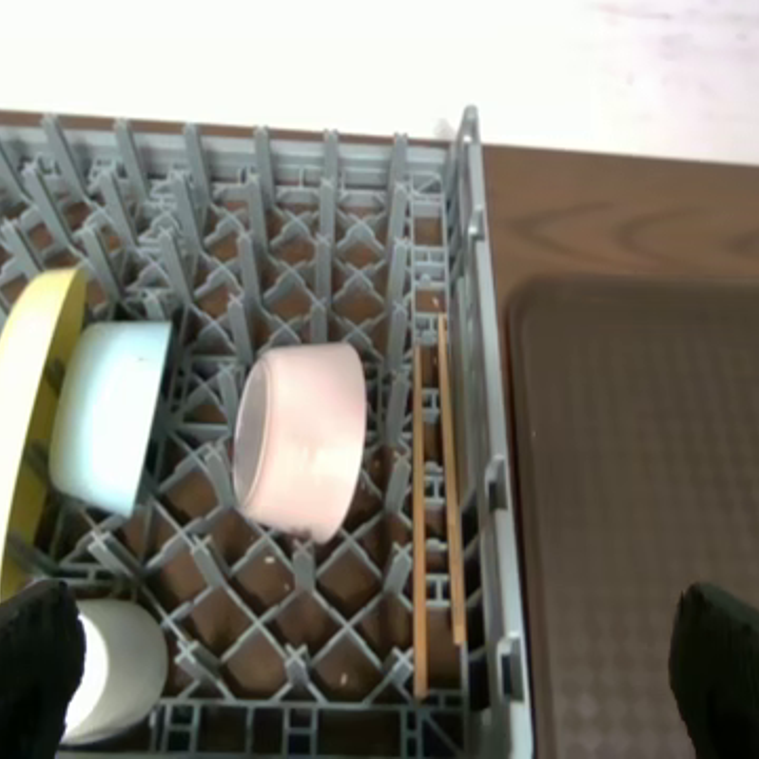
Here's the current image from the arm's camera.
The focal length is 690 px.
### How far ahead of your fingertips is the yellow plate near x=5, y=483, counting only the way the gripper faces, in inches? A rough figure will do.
~7 in

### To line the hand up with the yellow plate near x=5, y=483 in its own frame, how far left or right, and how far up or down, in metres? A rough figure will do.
left 0.15 m; down 0.09 m

